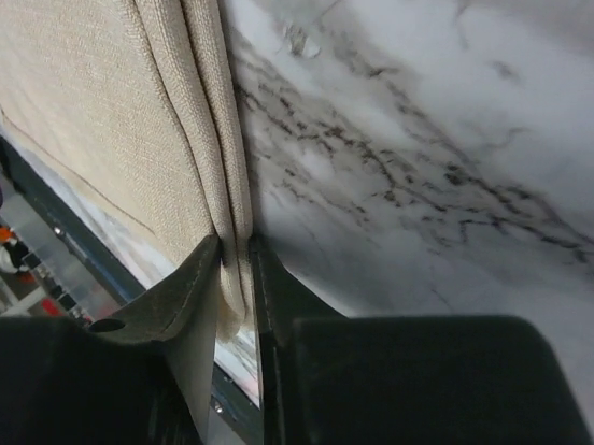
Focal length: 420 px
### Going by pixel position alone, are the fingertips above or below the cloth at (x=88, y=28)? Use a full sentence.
The fingertips appear below the cloth at (x=88, y=28) in the shot.

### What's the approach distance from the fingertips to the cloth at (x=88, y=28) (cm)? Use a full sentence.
In the pointing direction, the distance still to close between the jaws and the cloth at (x=88, y=28) is 5.1 centimetres.

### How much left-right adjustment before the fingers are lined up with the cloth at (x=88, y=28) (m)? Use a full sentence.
Lining my fingers up with the cloth at (x=88, y=28) takes a sideways move of 0.048 metres left.

